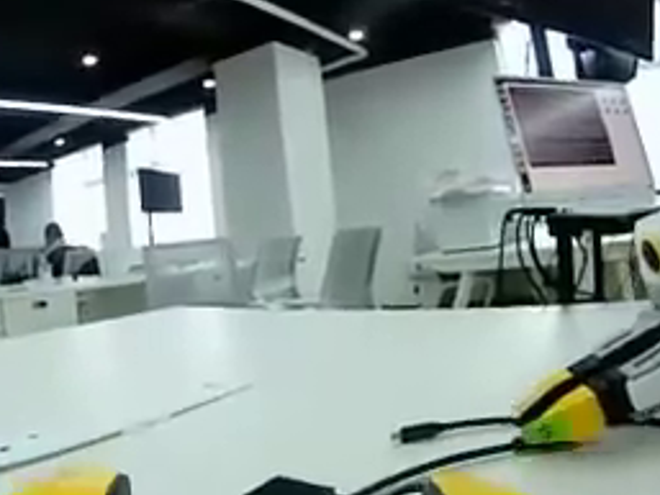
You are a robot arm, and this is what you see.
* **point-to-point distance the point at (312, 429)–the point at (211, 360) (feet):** 1.0
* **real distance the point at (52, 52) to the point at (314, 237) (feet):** 9.6
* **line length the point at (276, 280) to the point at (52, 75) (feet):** 10.4
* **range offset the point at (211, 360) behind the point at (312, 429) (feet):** 0.9
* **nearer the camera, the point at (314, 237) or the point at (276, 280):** point at (276, 280)
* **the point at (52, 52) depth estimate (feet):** 13.8
